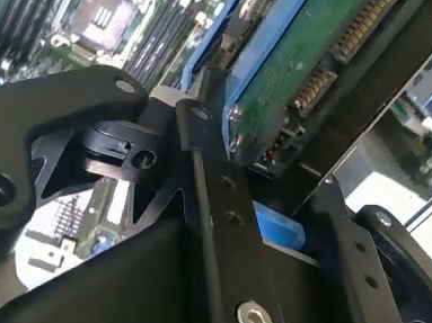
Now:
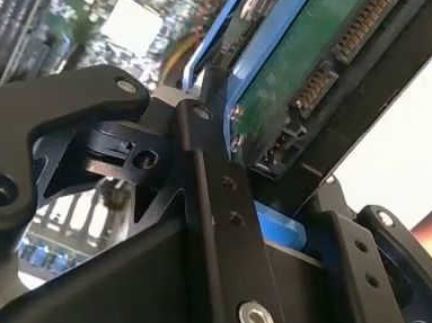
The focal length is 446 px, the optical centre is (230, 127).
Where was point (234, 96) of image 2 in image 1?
moved
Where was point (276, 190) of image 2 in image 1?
moved
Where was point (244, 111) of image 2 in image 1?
moved
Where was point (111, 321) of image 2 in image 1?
on the gripper
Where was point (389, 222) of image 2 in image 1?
on the gripper
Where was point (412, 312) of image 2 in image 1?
on the gripper
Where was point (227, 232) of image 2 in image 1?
on the gripper
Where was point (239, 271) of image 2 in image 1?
on the gripper
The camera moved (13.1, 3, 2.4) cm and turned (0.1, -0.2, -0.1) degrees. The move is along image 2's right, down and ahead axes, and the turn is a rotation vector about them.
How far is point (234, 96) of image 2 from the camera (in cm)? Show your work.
In image 1: it moved, so can't triangulate
Depth: about 12.7 cm
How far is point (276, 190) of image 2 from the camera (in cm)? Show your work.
In image 1: it moved, so can't triangulate
Depth: about 11.0 cm
